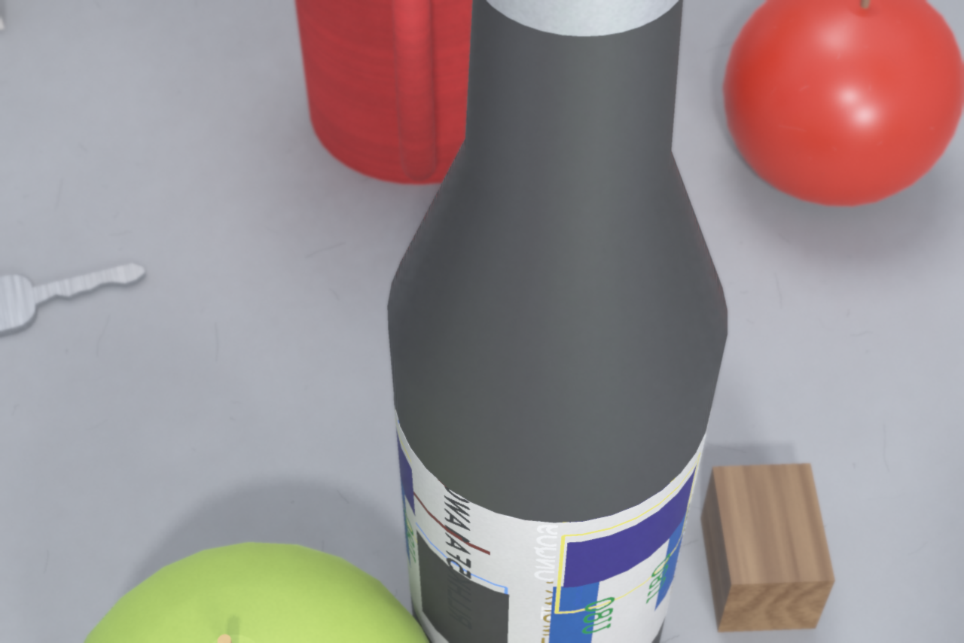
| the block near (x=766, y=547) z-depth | 35 centimetres. |
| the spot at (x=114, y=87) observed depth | 49 centimetres. |
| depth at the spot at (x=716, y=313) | 25 centimetres. |
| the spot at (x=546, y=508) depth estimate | 25 centimetres. |
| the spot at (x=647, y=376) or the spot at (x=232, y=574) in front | The spot at (x=647, y=376). |
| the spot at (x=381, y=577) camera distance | 38 centimetres. |
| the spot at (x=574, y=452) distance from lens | 24 centimetres. |
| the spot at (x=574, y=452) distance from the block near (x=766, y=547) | 13 centimetres. |
